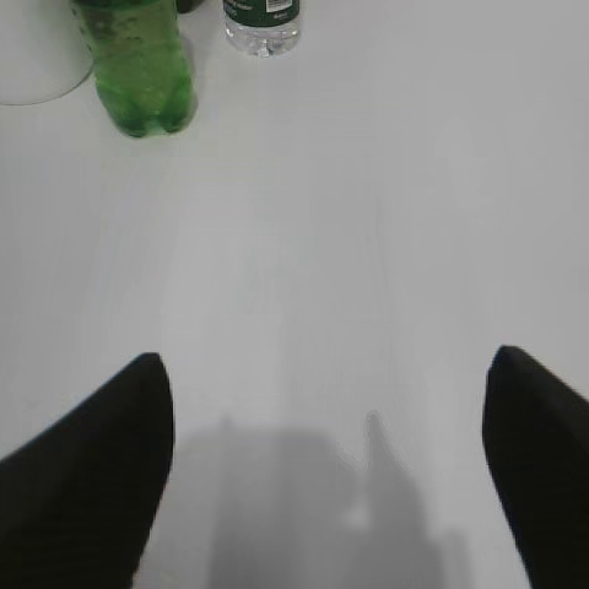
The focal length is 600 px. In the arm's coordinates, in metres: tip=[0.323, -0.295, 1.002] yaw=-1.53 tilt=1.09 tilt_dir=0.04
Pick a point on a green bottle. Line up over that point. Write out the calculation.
Green bottle: pixel (141, 66)
Spot straight below the gripper: (326, 577)
Error right in the image ≈ -0.106 m
Error up in the image ≈ 0.255 m
Image right, in the arm's axes = (cos(yaw), sin(yaw)) = (cos(-1.53), sin(-1.53)) = (0.041, -0.999)
Image up, in the arm's axes = (-sin(yaw), cos(yaw)) = (0.999, 0.041)
Move = error right × image right + error up × image up = -0.106 × (0.041, -0.999) + 0.255 × (0.999, 0.041) = (0.250, 0.116) m
Target = tip + move = (0.323, -0.295) + (0.250, 0.116) = (0.573, -0.179) m
Length of the move = √(0.250² + 0.116²) = 0.276 m
Lined up already (within 0.02 m)? 0.276 ≥ 0.02, so no
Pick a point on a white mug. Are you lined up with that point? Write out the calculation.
White mug: pixel (23, 49)
Spot straight below the gripper: (326, 577)
Error right in the image ≈ -0.185 m
Error up in the image ≈ 0.284 m
Image right, in the arm's axes = (cos(yaw), sin(yaw)) = (cos(-1.53), sin(-1.53)) = (0.041, -0.999)
Image up, in the arm's axes = (-sin(yaw), cos(yaw)) = (0.999, 0.041)
Move = error right × image right + error up × image up = -0.185 × (0.041, -0.999) + 0.284 × (0.999, 0.041) = (0.276, 0.196) m
Target = tip + move = (0.323, -0.295) + (0.276, 0.196) = (0.599, -0.099) m
Length of the move = √(0.276² + 0.196²) = 0.339 m
Lined up (within 0.02 m)? 0.339 ≥ 0.02, so no
